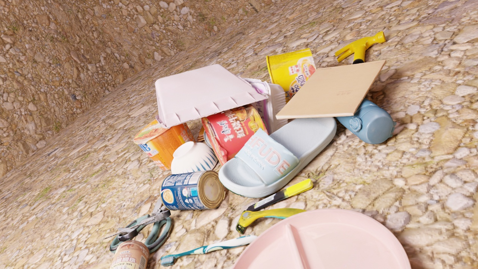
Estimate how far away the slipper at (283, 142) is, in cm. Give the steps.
Edges: (246, 197), (331, 118)
True size across the view: about 21.1 cm
Apparent size = sqrt((331 - 246)^2 + (197 - 118)^2) = 116 px
Focal length: about 340 px
Depth = focal length * true size / apparent size = 340 * 21.1 / 116 = 61.8 cm
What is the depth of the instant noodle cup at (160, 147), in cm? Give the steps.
Edges: (150, 158), (185, 123)
True size across the view: about 13.6 cm
Apparent size = sqrt((185 - 150)^2 + (158 - 123)^2) = 49 px
Depth = focal length * true size / apparent size = 340 * 13.6 / 49 = 94.4 cm
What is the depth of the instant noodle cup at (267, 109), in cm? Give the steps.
Edges: (243, 78), (275, 131)
True size across the view: about 14.7 cm
Apparent size = sqrt((275 - 243)^2 + (131 - 78)^2) = 62 px
Depth = focal length * true size / apparent size = 340 * 14.7 / 62 = 80.6 cm
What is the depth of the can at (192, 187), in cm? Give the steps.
Edges: (160, 192), (225, 188)
True size across the view: about 12.8 cm
Apparent size = sqrt((225 - 160)^2 + (192 - 188)^2) = 65 px
Depth = focal length * true size / apparent size = 340 * 12.8 / 65 = 67.0 cm
